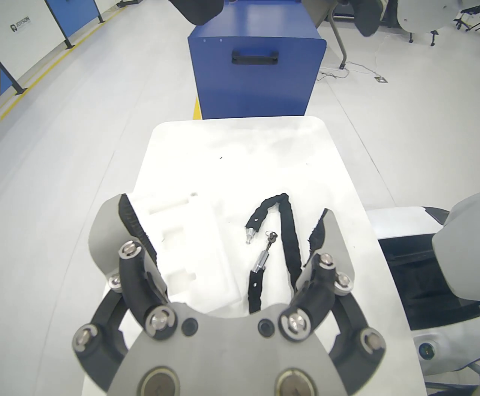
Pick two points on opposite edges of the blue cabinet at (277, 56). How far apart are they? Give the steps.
Physical size ≈ 41.0 cm
Opposite edges: (191, 60), (324, 55)
Apparent size = sqrt((324 - 191)^2 + (60 - 55)^2) = 133 px
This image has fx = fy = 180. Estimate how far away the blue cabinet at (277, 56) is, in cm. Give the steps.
Distance = focal length * physical size / apparent size = 180 * 41.0 / 133 = 55.5 cm
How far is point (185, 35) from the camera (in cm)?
266.9
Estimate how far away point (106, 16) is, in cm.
367.3
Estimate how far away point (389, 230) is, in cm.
65.2
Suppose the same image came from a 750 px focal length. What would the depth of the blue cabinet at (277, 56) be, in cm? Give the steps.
Distance = focal length * physical size / apparent size = 750 * 41.0 / 133 = 231.2 cm
